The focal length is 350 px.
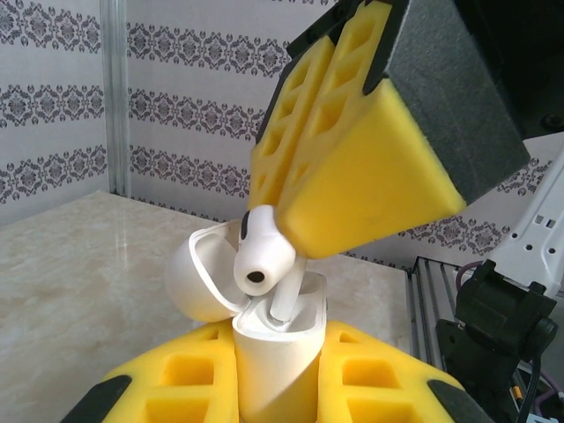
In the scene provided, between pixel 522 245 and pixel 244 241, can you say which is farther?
pixel 522 245

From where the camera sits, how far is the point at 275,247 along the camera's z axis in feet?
0.254

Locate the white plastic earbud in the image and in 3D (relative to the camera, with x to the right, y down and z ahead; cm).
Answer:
(265,256), at (-0.2, 0.9, 7.5)

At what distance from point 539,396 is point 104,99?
0.936 metres

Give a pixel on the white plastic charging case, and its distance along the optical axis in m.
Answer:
(275, 357), 0.070 m

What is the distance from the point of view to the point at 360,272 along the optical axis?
0.630m

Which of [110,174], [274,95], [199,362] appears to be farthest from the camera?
[110,174]

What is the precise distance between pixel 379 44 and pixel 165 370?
8.0cm

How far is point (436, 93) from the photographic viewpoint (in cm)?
7.3

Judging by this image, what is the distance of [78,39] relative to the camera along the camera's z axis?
2.248 feet

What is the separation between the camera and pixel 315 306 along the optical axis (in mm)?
86

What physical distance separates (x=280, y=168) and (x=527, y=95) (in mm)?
74

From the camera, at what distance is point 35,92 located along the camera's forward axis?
0.630m

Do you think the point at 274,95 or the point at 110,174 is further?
the point at 110,174

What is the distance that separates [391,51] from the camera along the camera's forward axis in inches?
2.68

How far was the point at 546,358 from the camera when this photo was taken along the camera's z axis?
19.07 inches

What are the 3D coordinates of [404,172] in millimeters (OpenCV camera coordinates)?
(27, -9, 72)

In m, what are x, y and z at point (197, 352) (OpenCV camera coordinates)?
(-0.016, 0.028, 0.070)

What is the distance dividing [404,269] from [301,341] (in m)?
0.721
